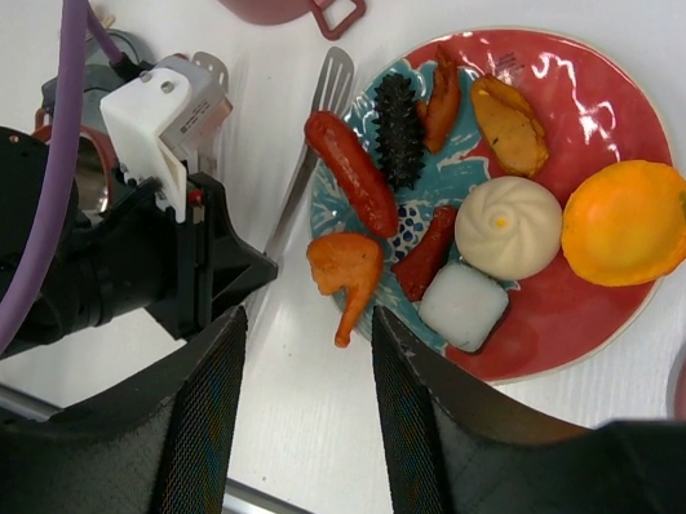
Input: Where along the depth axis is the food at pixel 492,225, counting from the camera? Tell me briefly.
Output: The food at pixel 492,225 is at a depth of 28 centimeters.
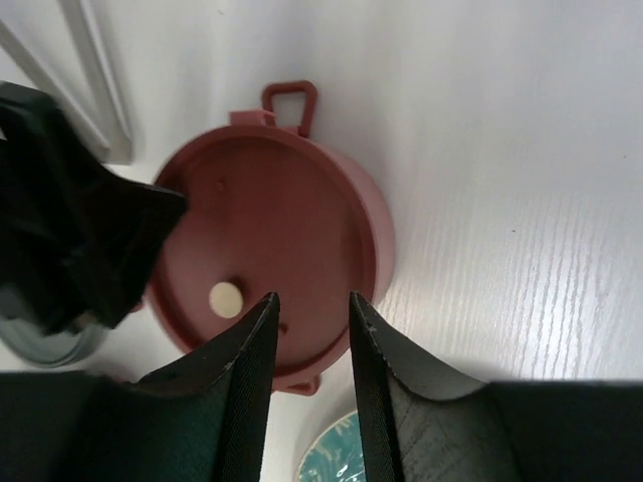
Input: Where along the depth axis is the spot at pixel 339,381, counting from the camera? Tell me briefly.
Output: The spot at pixel 339,381 is at a depth of 28 centimeters.
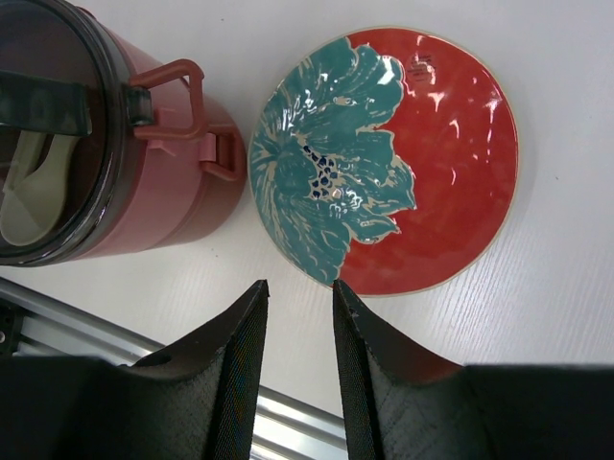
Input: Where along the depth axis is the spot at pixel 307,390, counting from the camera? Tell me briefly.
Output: The spot at pixel 307,390 is at a depth of 35 centimeters.
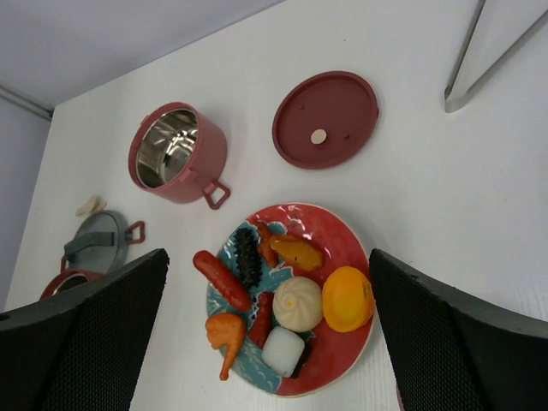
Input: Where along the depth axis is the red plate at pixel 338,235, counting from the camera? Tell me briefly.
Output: The red plate at pixel 338,235 is at a depth of 37 centimeters.
